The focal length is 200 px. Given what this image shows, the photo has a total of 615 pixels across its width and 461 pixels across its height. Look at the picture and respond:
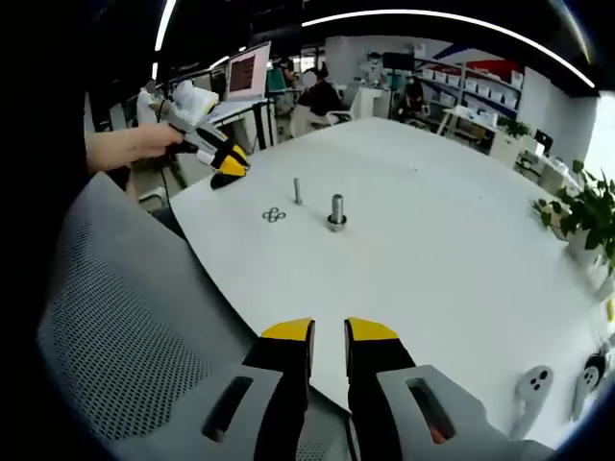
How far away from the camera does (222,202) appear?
0.45 meters

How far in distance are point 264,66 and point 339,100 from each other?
6.245 ft

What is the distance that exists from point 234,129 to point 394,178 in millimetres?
2184

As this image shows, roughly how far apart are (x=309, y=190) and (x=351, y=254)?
211mm

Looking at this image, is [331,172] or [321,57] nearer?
[331,172]

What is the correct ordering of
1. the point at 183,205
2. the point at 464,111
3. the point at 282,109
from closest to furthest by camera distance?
the point at 183,205, the point at 464,111, the point at 282,109

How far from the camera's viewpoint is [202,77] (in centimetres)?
305.5

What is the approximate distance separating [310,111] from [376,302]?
2415 mm

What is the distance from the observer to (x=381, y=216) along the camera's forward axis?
402 mm

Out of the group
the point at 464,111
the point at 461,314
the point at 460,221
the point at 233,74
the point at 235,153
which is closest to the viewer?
the point at 461,314

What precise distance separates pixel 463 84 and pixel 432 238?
560.6cm

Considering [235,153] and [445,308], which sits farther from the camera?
[235,153]

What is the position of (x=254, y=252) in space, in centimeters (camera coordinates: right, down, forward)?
(-12.0, 3.9, 33.8)

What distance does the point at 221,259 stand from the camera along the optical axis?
0.33 m

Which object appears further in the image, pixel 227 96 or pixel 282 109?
pixel 282 109

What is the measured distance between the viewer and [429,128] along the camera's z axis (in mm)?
3835

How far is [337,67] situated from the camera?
4.13 meters

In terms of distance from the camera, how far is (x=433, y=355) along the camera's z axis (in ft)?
0.65

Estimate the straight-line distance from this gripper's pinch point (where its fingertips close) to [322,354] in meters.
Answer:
0.13

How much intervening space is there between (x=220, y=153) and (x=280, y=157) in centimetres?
34.0

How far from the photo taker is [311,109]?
6.882 ft

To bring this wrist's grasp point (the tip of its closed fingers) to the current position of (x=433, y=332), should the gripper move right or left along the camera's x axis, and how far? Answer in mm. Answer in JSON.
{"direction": "right", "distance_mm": 141}

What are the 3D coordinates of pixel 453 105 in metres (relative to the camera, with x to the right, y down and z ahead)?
(3.340, -3.203, 3.690)

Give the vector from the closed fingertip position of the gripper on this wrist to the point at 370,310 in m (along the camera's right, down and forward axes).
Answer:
(0.053, 0.056, 0.130)

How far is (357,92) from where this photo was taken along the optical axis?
2.04 meters

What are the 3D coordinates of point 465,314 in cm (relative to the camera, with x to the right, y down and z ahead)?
(21.8, 13.0, 23.5)

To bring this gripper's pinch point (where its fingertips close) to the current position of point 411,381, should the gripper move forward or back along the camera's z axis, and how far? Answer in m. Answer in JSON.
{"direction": "back", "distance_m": 0.076}
